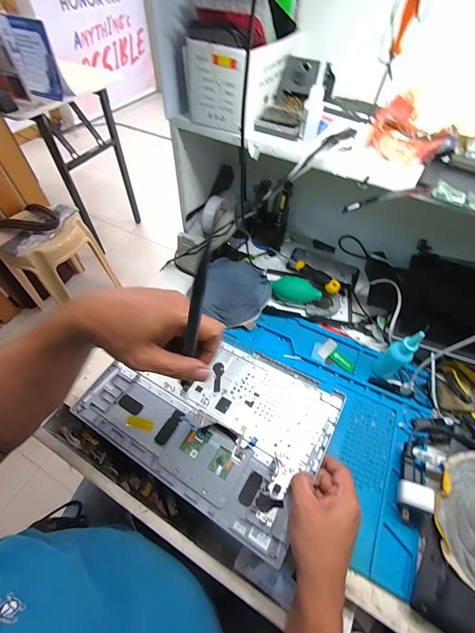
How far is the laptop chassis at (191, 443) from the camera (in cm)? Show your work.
Opposite edges: (80, 396), (286, 554)
Actual size ≈ 40.6 cm
Size in pixels = sqrt((286 - 80)^2 + (554 - 396)^2) = 260 px
Focal length ≈ 280 px
Depth = focal length * actual size / size in pixels = 280 * 40.6 / 260 = 43.7 cm
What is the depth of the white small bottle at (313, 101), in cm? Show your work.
Opposite edges: (320, 61), (311, 141)
Actual size ≈ 10.6 cm
Size in pixels = sqrt((320 - 311)^2 + (141 - 61)^2) = 81 px
Depth = focal length * actual size / size in pixels = 280 * 10.6 / 81 = 36.6 cm
